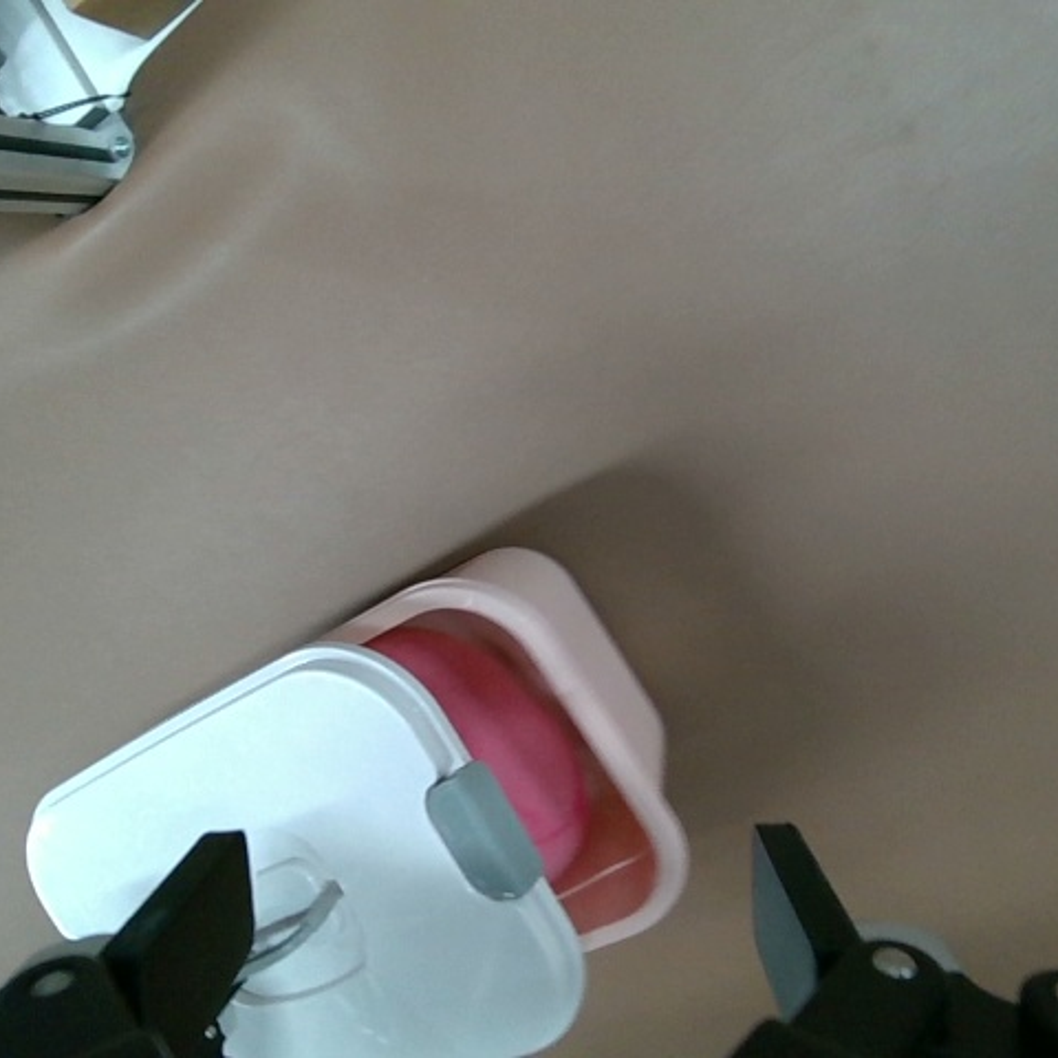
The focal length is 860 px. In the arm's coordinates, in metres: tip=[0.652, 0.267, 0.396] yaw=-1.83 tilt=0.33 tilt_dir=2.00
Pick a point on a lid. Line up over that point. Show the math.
Lid: pixel (446, 953)
Where the gripper would land: (699, 431)
Offset right in the picture ≈ -0.070 m
Offset up in the picture ≈ -0.162 m
Picture right, in the arm's axes = (cos(yaw), sin(yaw)) = (cos(-1.83), sin(-1.83)) = (-0.256, -0.967)
Picture up, in the arm's axes = (-sin(yaw), cos(yaw)) = (0.967, -0.256)
Move = offset right × picture right + offset up × picture up = -0.070 × (-0.256, -0.967) + (-0.162) × (0.967, -0.256) = (-0.139, 0.109) m
Goal = tip + move = (0.652, 0.267) + (-0.139, 0.109) = (0.513, 0.376) m
Distance to move = √((-0.139)² + 0.109²) = 0.177 m
Lined up already (within 0.02 m)? 0.177 ≥ 0.02, so no
